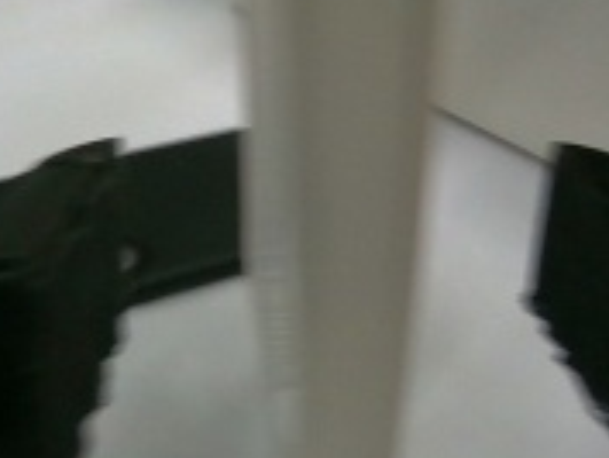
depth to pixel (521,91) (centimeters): 33.7
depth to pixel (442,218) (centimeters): 32.1
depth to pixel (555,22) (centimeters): 30.7
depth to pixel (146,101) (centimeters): 36.1
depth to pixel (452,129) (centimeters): 36.8
